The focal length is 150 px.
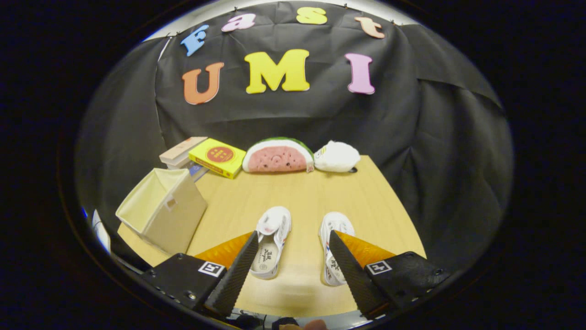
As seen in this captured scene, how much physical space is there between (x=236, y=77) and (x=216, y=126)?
36.5 centimetres

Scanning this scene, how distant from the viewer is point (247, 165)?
60.0 centimetres

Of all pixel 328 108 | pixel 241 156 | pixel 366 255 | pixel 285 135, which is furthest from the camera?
pixel 285 135

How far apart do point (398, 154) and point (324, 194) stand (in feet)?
2.439

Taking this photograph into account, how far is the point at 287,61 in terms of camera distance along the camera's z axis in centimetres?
59.2

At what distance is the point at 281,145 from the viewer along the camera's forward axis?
1.884 ft

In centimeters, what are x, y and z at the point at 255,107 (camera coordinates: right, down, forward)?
(-23.5, -38.7, 74.0)

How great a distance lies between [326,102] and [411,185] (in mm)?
818

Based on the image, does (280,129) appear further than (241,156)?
Yes

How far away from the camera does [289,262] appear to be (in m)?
0.271

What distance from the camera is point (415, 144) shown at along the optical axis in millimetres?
721

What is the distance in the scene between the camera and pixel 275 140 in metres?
0.583

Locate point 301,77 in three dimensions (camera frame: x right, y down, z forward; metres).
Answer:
(0.020, -0.552, 0.647)

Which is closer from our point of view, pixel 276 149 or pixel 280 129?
pixel 276 149

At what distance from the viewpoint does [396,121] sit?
746 mm

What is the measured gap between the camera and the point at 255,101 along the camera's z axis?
724 millimetres

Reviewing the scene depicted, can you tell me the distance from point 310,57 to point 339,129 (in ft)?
1.706

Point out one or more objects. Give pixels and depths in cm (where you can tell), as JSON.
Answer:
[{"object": "watermelon-slice plush", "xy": [278, 156], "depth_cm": 57.9}, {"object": "white plush", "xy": [336, 156], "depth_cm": 56.1}, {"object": "cream fabric storage box", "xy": [162, 211]}, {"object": "yellow box", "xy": [217, 157], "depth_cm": 60.8}, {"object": "wooden table", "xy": [302, 192], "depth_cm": 51.1}]
